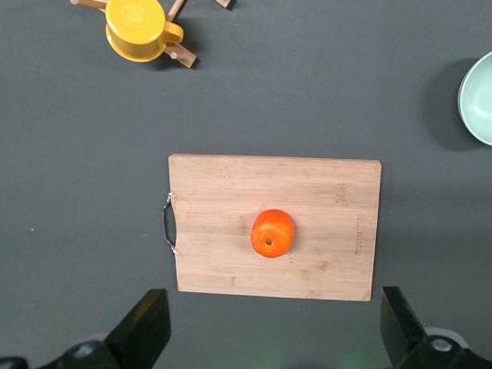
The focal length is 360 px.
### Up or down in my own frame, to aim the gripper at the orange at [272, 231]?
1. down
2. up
1

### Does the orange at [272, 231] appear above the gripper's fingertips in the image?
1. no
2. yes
2

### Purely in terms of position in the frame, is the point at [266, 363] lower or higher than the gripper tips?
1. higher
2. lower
2

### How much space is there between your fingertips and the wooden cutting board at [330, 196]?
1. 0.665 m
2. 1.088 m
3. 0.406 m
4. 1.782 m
3

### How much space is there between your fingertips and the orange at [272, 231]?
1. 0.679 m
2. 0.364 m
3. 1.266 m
2

